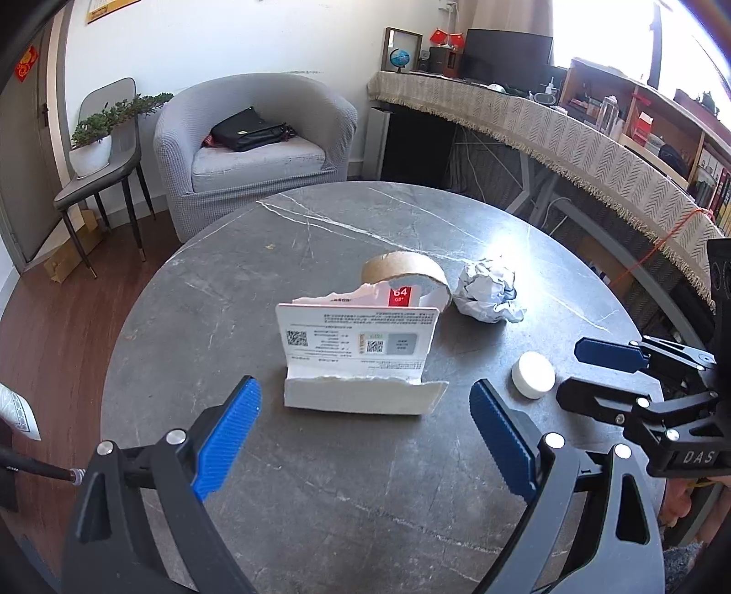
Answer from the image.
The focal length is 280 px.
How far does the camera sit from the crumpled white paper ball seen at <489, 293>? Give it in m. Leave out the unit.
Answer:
0.162
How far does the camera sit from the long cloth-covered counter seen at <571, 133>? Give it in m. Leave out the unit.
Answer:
0.519
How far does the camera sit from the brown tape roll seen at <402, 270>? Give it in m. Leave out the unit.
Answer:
0.153
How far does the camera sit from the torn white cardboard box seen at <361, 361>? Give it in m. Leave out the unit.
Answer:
0.144
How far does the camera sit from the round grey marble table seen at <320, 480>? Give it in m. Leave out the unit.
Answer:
0.109
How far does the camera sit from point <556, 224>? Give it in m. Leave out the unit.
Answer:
0.914
